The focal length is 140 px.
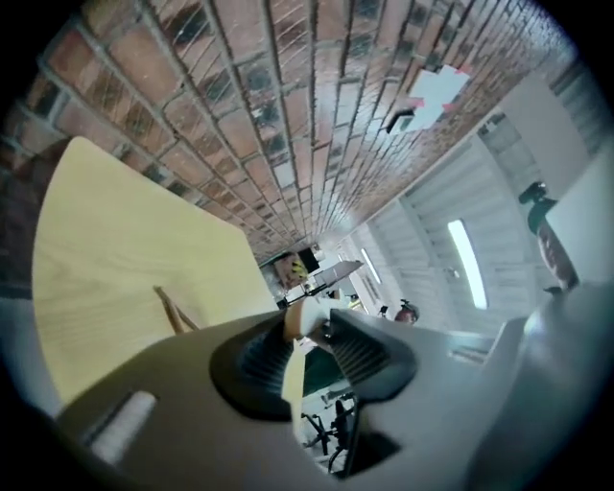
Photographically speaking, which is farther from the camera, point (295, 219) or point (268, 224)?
point (295, 219)

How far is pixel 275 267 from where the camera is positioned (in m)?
1.787

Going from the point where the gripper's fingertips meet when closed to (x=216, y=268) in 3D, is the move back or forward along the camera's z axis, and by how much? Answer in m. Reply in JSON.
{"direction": "forward", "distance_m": 0.197}

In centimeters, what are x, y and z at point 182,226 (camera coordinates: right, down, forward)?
(-26.7, -3.0, 24.7)

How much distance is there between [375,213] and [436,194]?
119.9 centimetres

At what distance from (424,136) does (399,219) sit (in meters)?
2.520

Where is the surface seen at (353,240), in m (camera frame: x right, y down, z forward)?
(1.456, -0.022, 4.595)

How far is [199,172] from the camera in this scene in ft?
0.801

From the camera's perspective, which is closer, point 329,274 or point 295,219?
point 295,219

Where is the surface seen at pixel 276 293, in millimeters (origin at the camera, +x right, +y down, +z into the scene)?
(-418, 691, 1783)

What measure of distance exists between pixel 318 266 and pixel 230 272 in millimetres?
2106

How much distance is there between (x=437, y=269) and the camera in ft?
6.602

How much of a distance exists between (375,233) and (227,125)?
397.6cm

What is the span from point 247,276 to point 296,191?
35.8cm

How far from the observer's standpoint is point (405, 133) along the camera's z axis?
0.437 metres

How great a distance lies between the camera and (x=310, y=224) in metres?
1.115

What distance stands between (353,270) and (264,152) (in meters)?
2.339

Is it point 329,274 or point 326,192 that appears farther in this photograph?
point 329,274

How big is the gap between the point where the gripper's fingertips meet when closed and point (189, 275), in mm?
249

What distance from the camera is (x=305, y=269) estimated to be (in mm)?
1912

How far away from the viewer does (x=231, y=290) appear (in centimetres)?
32.5

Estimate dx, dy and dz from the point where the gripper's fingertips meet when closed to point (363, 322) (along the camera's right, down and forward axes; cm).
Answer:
(2.3, -0.6, -3.6)

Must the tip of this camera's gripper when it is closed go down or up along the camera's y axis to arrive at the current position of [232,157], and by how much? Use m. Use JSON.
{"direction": "up", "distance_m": 0.231}

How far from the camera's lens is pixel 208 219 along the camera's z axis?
36.6 cm

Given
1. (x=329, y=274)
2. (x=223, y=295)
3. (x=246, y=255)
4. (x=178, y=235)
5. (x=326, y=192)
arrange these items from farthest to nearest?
(x=329, y=274)
(x=326, y=192)
(x=246, y=255)
(x=223, y=295)
(x=178, y=235)

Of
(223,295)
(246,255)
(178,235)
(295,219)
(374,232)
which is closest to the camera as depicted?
(178,235)

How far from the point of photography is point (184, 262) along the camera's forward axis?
0.217 meters
